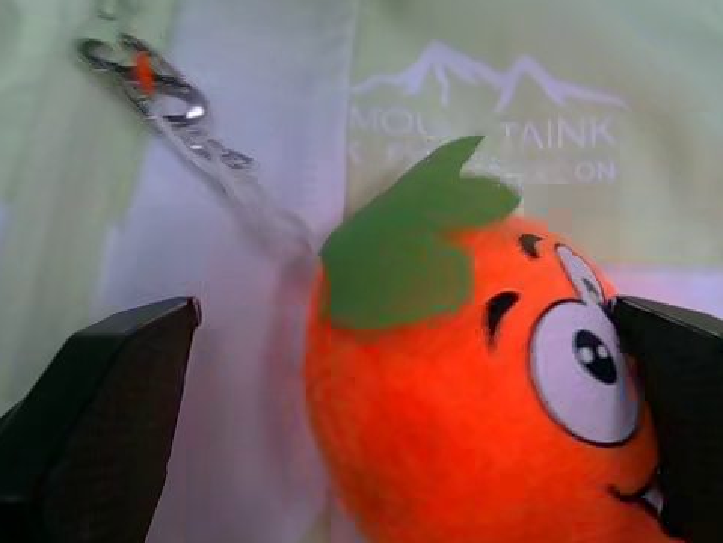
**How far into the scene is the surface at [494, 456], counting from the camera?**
79 mm from the camera.

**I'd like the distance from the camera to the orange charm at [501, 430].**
The orange charm at [501, 430] sits about 81 mm away.

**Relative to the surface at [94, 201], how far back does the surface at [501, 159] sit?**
The surface at [501, 159] is 22 mm farther back.

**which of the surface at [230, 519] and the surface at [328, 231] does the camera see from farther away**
It would be the surface at [328, 231].

